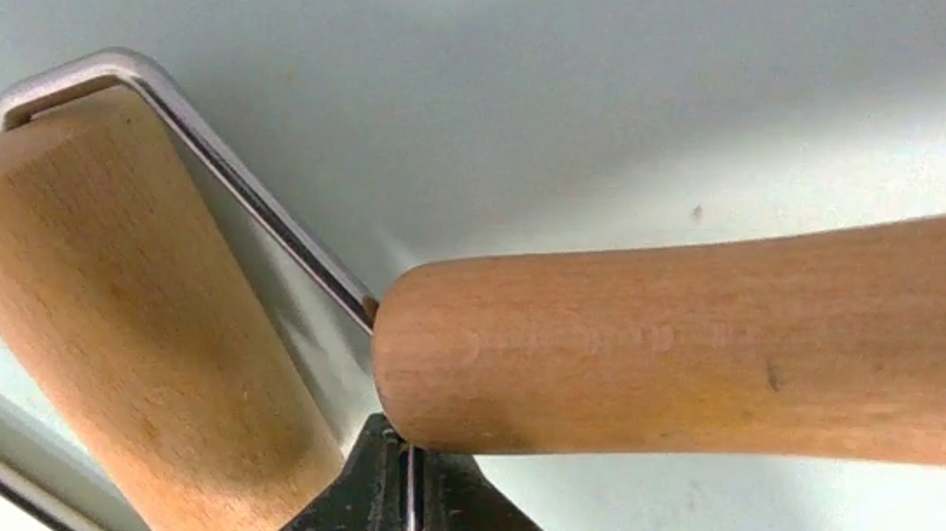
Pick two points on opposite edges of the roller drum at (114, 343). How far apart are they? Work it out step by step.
Real size ≈ 3.7 cm
Edges: (46, 393), (233, 257)
Size in pixels = √((233 − 46)² + (393 − 257)²) = 231 px
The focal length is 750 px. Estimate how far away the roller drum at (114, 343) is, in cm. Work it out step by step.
Distance = focal length × real size ÷ size in pixels = 750 × 3.7 ÷ 231 = 12.0 cm
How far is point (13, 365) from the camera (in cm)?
19.3
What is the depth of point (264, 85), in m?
0.121
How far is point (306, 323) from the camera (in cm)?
15.1
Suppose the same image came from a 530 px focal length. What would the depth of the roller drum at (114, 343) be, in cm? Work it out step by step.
Distance = focal length × real size ÷ size in pixels = 530 × 3.7 ÷ 231 = 8.5 cm
